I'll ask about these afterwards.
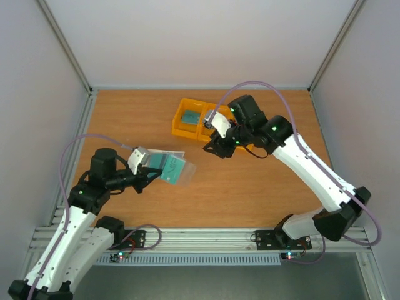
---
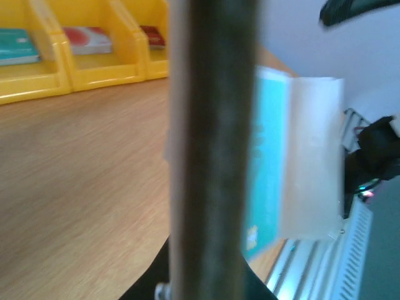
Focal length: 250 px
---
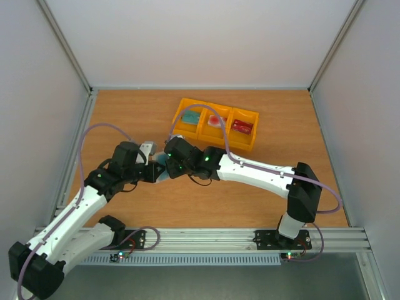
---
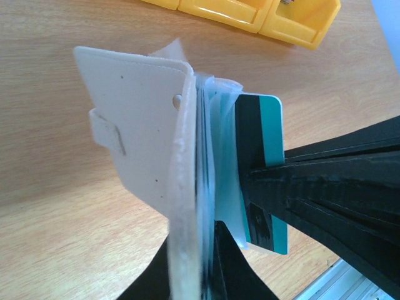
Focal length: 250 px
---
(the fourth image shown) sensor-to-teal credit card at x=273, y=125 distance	8.5 cm.
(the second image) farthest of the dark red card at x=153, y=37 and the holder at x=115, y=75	The dark red card.
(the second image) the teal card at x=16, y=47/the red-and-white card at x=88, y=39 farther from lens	The red-and-white card.
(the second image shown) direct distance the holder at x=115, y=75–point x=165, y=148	13.8 cm.
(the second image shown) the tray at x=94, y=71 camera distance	35.6 cm.
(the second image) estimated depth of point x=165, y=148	38.5 cm.
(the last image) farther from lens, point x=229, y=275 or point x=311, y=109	Point x=311, y=109.
